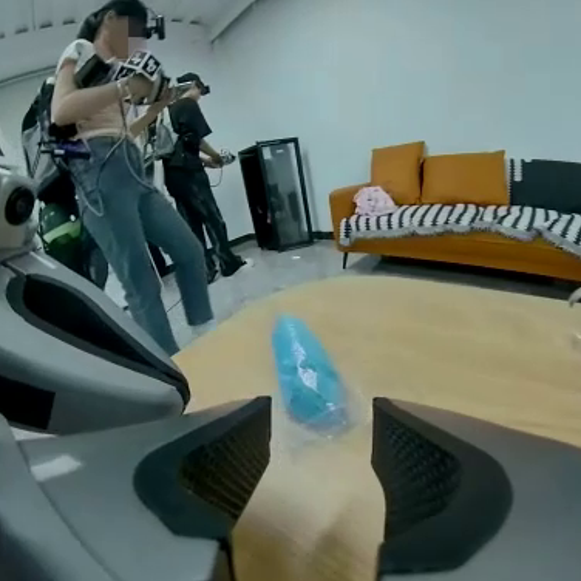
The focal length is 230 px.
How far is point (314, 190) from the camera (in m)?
2.218
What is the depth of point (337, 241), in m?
1.470
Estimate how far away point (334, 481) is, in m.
0.132
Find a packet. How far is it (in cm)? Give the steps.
Position in the image: (305, 370)
Edge pixels: (278, 389), (333, 362)
Size in pixels = √((333 - 278)² + (389 - 362)²) = 61 px
Actual size ≈ 5.2 cm
Distance from the camera = focal length × actual size / size in pixels = 230 × 5.2 / 61 = 19.6 cm
